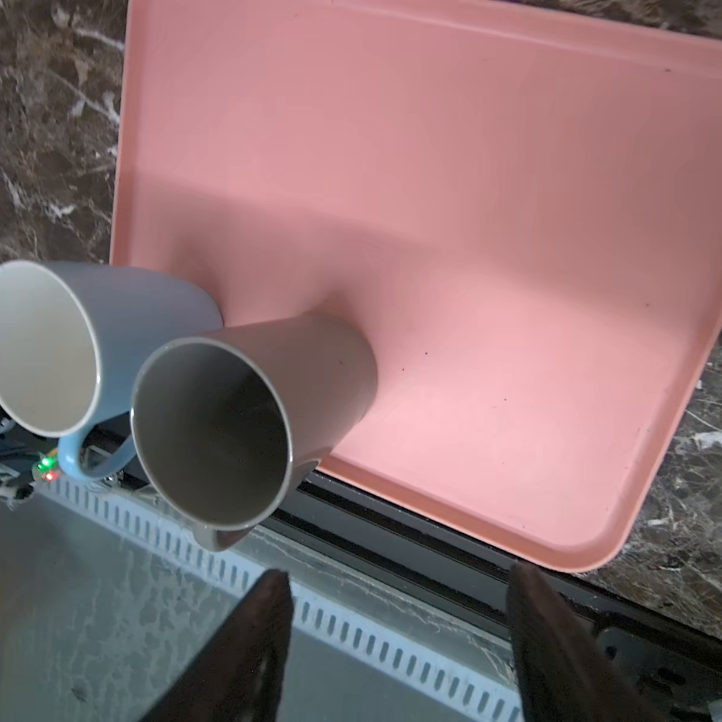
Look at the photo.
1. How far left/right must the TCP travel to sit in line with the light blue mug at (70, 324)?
19.2cm left.
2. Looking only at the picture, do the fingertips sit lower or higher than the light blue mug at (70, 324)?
Lower.
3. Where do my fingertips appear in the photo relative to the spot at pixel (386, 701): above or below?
Above.
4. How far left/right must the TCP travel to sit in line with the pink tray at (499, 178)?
5.8cm right.
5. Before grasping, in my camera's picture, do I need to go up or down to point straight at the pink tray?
Up.
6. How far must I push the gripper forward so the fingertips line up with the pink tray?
18.4cm.
